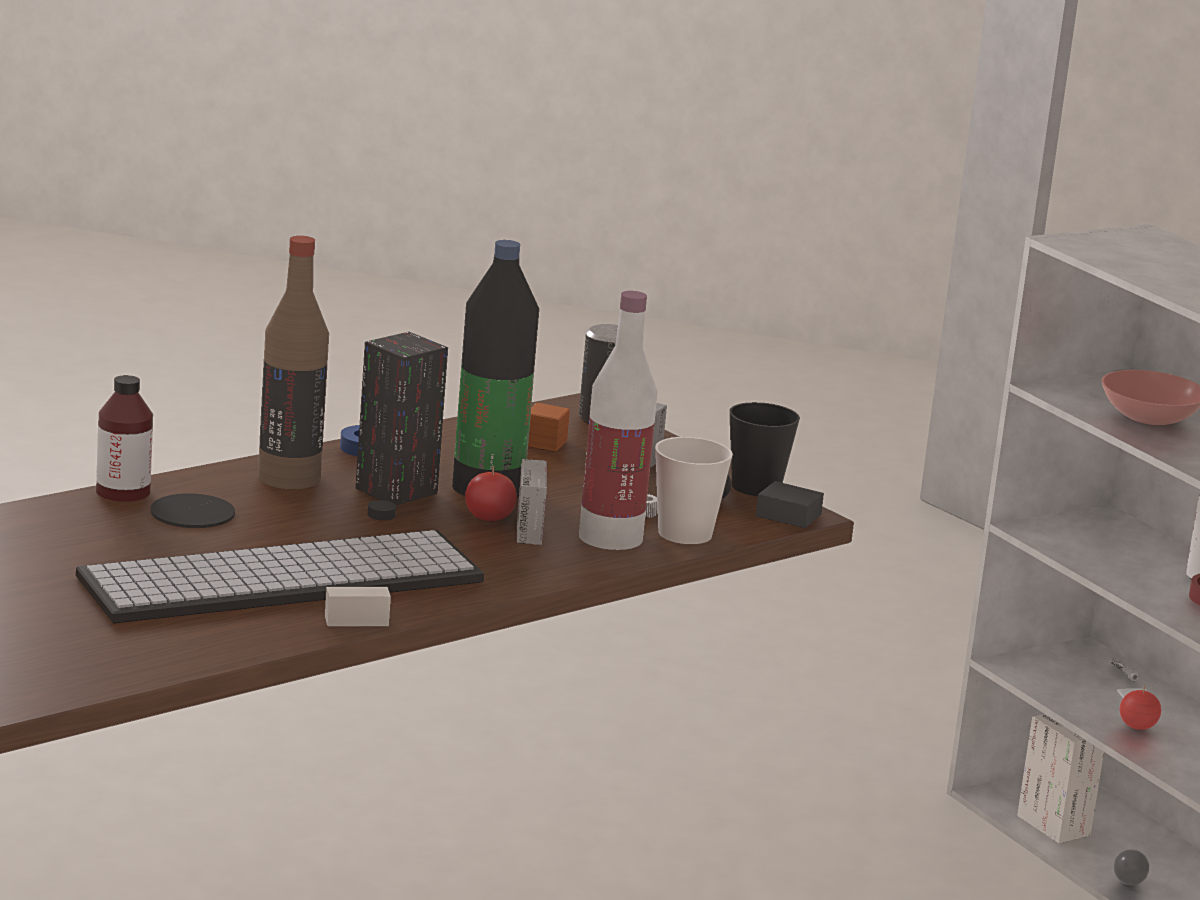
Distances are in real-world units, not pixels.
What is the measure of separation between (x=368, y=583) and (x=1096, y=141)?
362.9 centimetres

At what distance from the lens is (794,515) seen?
143.54 inches

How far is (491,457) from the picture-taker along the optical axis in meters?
3.62

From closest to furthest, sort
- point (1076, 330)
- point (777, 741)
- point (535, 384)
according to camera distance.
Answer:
point (1076, 330) → point (777, 741) → point (535, 384)

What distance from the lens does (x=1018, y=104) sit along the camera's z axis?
564.4cm

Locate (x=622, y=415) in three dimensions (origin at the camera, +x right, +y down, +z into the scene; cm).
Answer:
(2.6, -4.0, 347.1)

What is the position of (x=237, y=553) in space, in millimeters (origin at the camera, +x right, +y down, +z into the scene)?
(-405, 116, 3376)

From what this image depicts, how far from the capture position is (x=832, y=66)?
6.69 meters

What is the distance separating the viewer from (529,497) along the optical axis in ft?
11.49

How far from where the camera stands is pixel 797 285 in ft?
22.54

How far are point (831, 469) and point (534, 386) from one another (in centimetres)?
71.0

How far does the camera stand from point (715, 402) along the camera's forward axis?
6462 millimetres

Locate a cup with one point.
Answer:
[690, 487]

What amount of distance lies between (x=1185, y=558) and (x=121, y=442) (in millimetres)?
1794

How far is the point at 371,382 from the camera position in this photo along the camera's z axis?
357.9 cm

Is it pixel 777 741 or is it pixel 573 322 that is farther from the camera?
pixel 573 322

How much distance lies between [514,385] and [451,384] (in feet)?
9.31

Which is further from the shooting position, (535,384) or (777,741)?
(535,384)
